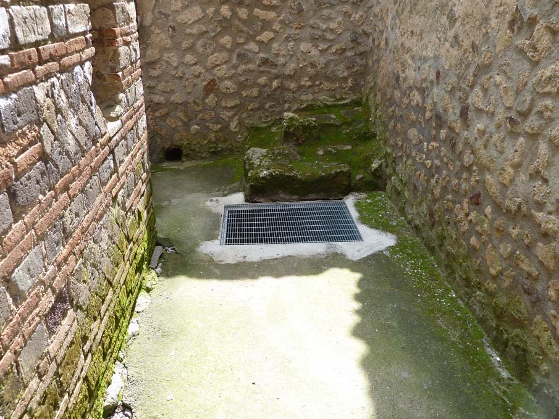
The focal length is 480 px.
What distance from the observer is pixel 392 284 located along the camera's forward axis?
3.34m

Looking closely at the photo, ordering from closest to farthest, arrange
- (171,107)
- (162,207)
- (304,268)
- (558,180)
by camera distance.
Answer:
(558,180) → (304,268) → (162,207) → (171,107)

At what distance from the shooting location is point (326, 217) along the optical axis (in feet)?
14.5

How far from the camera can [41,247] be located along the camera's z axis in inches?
69.3

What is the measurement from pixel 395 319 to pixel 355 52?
3511mm

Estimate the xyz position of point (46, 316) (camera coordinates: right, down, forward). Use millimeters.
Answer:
(-862, 395, 1798)

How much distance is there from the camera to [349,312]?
120 inches

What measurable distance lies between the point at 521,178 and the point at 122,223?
223 centimetres

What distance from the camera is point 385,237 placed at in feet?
13.0

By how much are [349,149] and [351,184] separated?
458mm

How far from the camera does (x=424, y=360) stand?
2.63m

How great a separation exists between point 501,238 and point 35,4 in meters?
2.45

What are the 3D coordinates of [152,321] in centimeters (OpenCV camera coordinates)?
(-78, 69, 297)

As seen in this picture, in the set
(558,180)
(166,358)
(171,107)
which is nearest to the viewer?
(558,180)

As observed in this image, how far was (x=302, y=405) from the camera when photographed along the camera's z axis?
2.35 meters

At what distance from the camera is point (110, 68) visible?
110 inches

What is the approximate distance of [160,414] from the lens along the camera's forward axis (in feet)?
7.57

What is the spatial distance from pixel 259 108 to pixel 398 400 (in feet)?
13.3

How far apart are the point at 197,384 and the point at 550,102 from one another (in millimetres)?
2191

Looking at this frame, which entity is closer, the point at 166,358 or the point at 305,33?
the point at 166,358

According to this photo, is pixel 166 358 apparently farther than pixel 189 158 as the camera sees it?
No

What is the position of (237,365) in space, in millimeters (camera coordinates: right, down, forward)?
(-226, 845, 2604)
